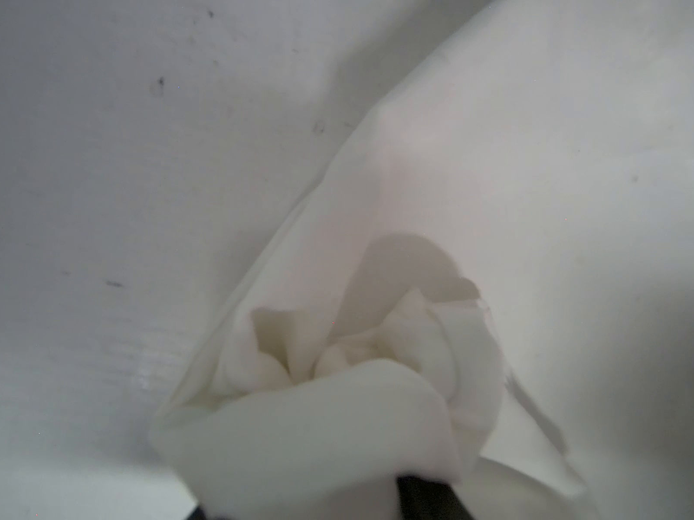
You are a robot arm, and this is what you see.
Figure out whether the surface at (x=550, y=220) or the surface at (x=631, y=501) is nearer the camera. The surface at (x=550, y=220)
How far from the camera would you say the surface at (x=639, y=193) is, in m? 0.111 m
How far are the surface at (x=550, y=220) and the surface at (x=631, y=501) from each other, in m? 0.136 m
